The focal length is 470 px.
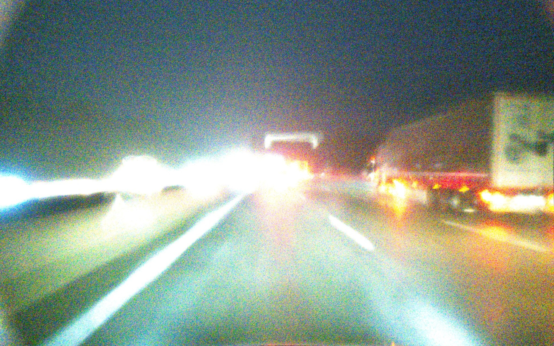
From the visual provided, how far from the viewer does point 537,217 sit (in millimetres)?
13566

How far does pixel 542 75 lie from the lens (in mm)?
13343

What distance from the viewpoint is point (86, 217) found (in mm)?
7392

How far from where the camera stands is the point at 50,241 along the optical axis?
20.1 ft

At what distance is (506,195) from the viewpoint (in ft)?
45.2

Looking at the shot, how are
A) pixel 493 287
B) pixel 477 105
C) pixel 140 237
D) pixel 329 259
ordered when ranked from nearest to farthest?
pixel 493 287
pixel 329 259
pixel 140 237
pixel 477 105

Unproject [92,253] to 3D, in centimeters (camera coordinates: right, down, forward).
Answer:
(-294, 123, 724)

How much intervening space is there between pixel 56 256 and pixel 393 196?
65.6 feet

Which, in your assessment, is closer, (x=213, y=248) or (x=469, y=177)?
(x=213, y=248)

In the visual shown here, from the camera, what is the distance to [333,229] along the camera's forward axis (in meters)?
12.1

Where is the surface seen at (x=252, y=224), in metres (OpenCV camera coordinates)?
(-0.81, 1.44, 13.06)

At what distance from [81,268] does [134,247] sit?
2.44 meters

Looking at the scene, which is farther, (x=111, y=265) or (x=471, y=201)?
(x=471, y=201)

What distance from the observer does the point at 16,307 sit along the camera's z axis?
4960 mm

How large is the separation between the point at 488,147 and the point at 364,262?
784cm

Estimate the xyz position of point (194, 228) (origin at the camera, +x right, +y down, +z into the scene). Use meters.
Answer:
(-2.20, 1.40, 11.73)

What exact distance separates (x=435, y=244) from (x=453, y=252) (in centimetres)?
104

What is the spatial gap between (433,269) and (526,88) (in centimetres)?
882

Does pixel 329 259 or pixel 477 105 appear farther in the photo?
pixel 477 105

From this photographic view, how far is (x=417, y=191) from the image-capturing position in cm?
2199

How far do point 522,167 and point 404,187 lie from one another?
35.5ft

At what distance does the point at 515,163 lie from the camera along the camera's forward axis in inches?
529

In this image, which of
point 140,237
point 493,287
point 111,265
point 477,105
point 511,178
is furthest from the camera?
point 477,105
